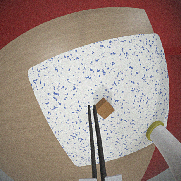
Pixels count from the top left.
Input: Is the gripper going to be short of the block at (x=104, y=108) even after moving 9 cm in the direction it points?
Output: no
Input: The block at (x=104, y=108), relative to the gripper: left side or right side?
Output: right
